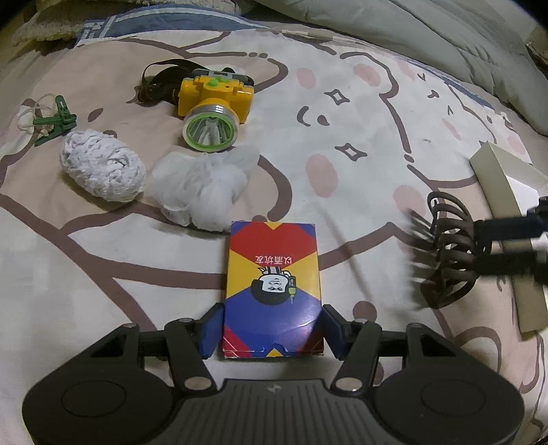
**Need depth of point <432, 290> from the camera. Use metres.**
roughly 0.193 metres

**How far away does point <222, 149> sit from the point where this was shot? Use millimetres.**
roughly 219 millimetres

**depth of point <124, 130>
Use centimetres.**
roughly 19.2 centimetres

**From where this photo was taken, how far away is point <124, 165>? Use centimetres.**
roughly 15.1 centimetres

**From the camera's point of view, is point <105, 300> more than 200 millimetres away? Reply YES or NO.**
NO

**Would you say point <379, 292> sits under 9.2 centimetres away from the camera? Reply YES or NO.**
NO

